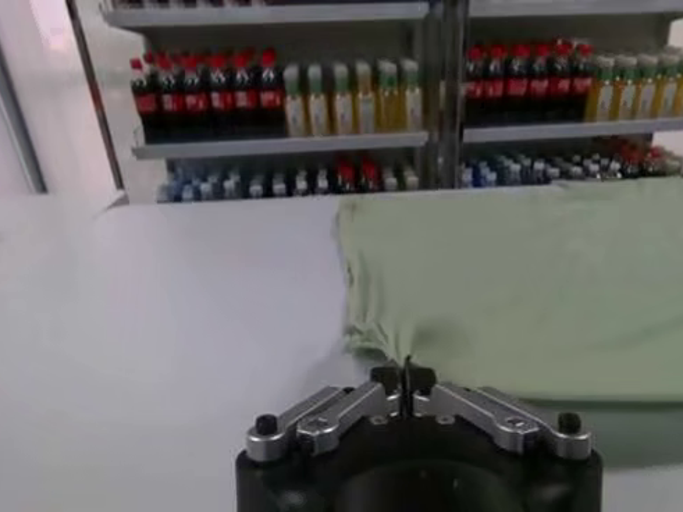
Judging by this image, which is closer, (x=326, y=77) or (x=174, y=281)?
(x=174, y=281)

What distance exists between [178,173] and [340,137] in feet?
1.940

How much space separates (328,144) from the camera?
4.530 feet

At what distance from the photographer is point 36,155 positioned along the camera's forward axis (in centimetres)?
196.8

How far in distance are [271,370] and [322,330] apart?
61 mm

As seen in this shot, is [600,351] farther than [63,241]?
No

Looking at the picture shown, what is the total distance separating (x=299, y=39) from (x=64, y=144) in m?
1.121

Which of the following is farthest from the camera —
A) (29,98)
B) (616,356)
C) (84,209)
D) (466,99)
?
(29,98)

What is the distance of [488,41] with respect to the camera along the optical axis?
60.51 inches

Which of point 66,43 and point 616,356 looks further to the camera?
point 66,43

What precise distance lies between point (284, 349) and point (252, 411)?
6.5 cm

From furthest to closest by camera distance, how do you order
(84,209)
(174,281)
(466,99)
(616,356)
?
(466,99)
(84,209)
(174,281)
(616,356)

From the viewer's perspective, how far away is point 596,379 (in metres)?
0.301

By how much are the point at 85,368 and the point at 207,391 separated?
0.104 m

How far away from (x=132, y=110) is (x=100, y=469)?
1.319 metres

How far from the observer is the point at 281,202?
0.663 metres

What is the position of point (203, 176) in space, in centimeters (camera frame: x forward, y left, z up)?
(156.2, 45.4, 26.5)

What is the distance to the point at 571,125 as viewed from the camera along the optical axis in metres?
1.386

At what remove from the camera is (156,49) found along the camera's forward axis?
1.549m

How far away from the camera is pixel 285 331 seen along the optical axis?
15.11 inches

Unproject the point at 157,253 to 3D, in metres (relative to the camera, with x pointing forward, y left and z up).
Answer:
(0.532, 0.205, 0.002)

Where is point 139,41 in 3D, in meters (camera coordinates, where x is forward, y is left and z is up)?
(1.517, 0.643, 0.688)

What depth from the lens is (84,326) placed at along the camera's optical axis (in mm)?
406
